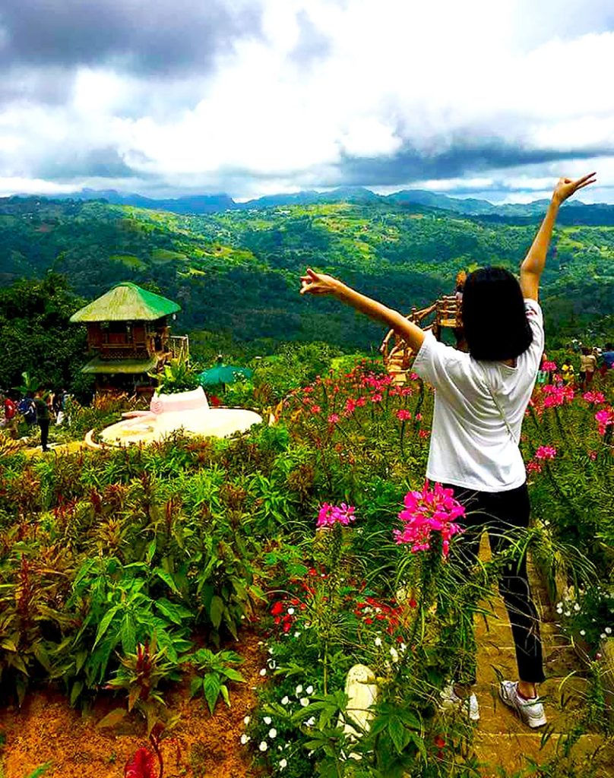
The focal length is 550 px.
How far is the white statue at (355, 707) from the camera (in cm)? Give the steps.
Opposite edges: (365, 665), (352, 741)
Real span ≈ 29.5 cm
Span in the image = √((365 − 352)² + (741 − 665)²) = 77 px
Depth = focal length × real span / span in the image = 550 × 29.5 / 77 = 210.7 cm
